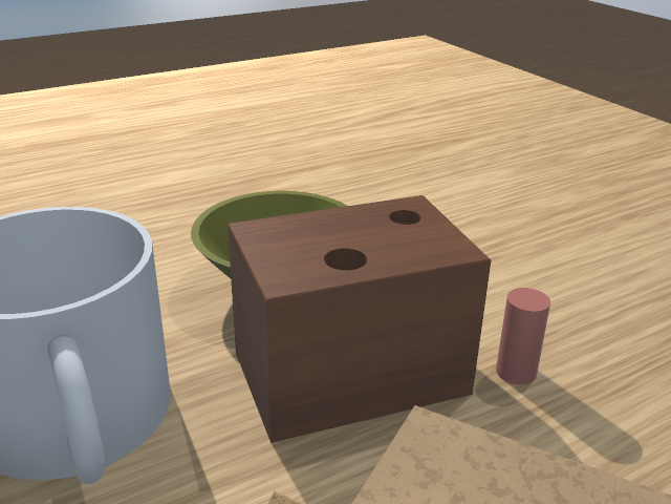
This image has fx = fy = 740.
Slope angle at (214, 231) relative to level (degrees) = 54
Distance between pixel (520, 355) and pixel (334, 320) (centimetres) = 9.7
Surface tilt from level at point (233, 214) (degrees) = 54
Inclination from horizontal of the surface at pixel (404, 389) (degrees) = 90
